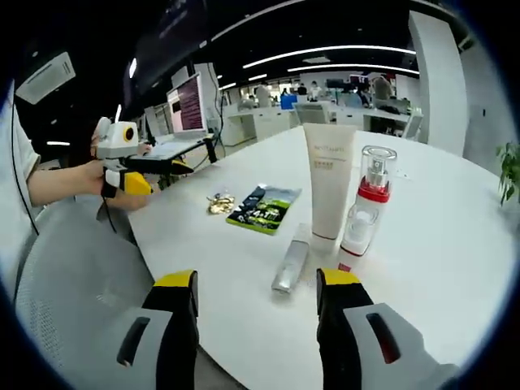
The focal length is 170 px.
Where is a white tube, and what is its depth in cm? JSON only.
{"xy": [328, 183], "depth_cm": 19.1}
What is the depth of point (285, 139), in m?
0.88
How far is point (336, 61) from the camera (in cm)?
417.2
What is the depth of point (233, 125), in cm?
367.0
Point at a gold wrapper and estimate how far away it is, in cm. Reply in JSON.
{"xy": [218, 203], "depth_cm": 42.5}
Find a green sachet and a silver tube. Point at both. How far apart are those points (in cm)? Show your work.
Green sachet: at (262, 208), depth ≈ 37.6 cm
Silver tube: at (290, 265), depth ≈ 21.0 cm
Difference across the image ≈ 7.1 cm
Depth difference = 37.6 - 21.0 = 16.6 cm
Straight-line distance = sqrt(difference across the image^2 + depth difference^2) = sqrt(7.1^2 + 16.6^2) = 18.1 cm
